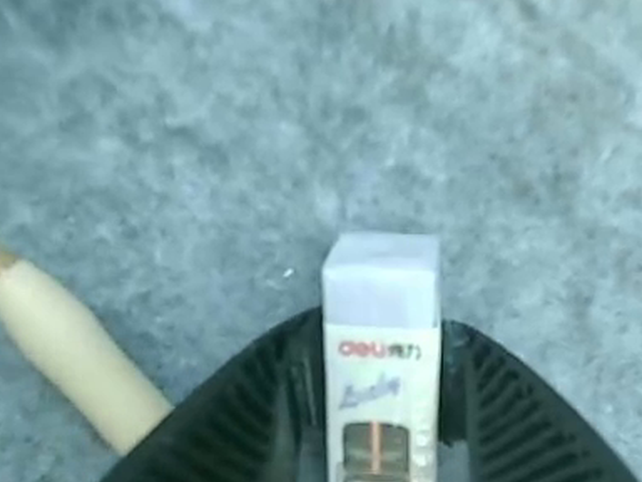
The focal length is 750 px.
Question: How far does the camera sit from the spot at (x=545, y=119)?
Answer: 11.0cm

Question: Where along the depth axis is the spot at (x=484, y=193), counting from the camera?
Answer: 11.5cm

Question: Need depth of the spot at (x=445, y=276) from the camera.
Answer: 11.9cm

